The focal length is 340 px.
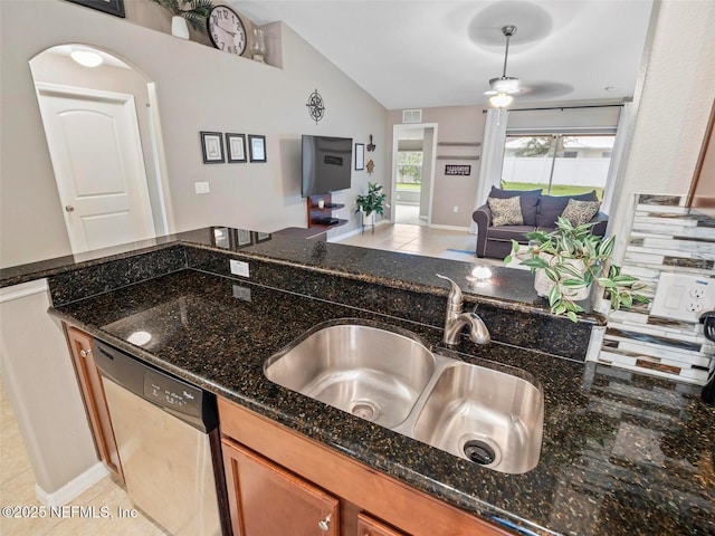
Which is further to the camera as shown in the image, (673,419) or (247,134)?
(247,134)

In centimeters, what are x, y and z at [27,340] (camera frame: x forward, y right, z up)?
(130, -126, -27)

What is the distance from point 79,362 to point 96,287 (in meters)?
0.31

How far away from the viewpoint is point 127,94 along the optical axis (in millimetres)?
3385

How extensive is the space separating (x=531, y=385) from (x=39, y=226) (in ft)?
9.69

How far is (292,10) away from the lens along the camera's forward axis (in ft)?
12.1

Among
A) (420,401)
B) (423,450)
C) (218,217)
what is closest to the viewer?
(423,450)

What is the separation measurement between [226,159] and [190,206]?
0.65 metres

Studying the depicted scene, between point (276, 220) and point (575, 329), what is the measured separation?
3937mm

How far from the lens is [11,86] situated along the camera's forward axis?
2059 millimetres

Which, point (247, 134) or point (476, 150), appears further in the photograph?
point (476, 150)

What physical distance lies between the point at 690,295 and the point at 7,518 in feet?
8.51

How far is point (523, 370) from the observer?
953 millimetres

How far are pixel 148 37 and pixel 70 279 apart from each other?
2.40 m

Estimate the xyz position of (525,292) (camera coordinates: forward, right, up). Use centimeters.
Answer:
(114, 56, -8)

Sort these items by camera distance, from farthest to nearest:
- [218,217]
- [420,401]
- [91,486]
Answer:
[218,217]
[91,486]
[420,401]

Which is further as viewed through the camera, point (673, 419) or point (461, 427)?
point (461, 427)

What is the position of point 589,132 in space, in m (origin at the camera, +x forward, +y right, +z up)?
(5.71, 3.88, 2.27)

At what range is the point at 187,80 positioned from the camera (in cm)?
310

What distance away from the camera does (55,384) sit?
4.60 feet

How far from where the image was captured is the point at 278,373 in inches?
41.0

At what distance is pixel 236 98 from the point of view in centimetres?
361

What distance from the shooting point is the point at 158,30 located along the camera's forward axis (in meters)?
2.90
